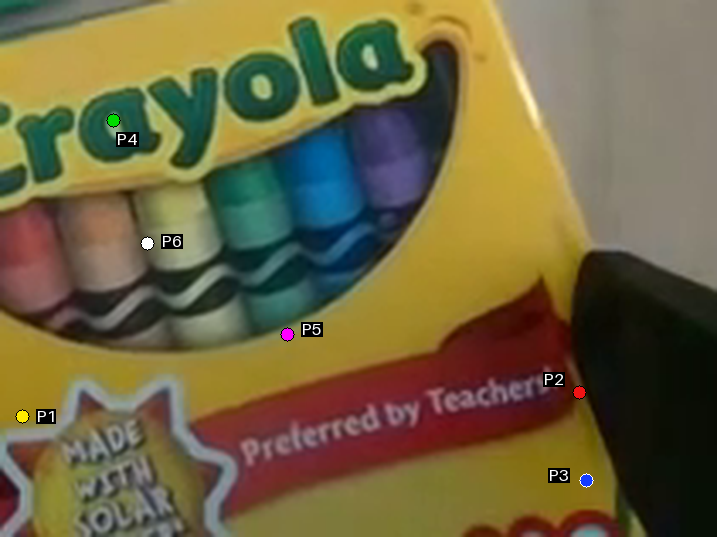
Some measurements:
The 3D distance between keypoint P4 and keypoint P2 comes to 51mm.
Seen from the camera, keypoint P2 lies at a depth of 113mm.
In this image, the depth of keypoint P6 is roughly 104mm.
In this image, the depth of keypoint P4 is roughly 104mm.
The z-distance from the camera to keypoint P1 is 100mm.
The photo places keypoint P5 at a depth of 107mm.
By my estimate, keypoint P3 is 112mm from the camera.
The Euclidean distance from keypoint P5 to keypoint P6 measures 16mm.
